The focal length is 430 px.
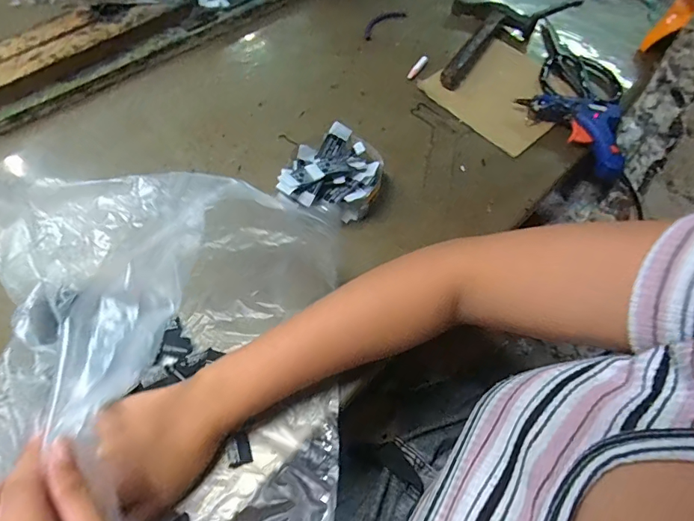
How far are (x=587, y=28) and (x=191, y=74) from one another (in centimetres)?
58.4

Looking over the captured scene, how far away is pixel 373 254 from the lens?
0.447 m

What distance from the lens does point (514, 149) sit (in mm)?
515

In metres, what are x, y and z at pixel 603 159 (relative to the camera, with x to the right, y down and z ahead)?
(0.298, -0.118, 0.505)

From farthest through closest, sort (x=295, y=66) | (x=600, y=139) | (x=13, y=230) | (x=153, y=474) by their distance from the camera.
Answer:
(x=295, y=66), (x=600, y=139), (x=13, y=230), (x=153, y=474)

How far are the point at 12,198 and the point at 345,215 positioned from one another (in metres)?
0.284

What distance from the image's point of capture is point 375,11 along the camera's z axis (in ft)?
2.222

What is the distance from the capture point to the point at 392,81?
22.74 inches

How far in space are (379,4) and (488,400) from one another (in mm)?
643

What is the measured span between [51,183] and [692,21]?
542mm

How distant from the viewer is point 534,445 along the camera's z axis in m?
0.217

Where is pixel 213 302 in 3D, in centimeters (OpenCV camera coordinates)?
(-12.6, 4.0, 40.9)

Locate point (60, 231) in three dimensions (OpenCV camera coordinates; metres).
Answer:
(-0.213, -0.021, 0.323)

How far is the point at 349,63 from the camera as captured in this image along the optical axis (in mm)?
601

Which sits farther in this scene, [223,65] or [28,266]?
[223,65]

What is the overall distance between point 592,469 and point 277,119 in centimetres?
47.7

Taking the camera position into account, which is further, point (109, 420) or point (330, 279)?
point (330, 279)

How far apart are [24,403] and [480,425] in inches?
11.50

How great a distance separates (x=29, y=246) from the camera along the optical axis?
32.6 cm

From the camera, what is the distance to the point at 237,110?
541mm

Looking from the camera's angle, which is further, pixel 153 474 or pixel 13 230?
pixel 13 230

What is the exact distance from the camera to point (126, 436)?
30.2 cm

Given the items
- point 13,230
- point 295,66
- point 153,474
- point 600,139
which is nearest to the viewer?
point 153,474
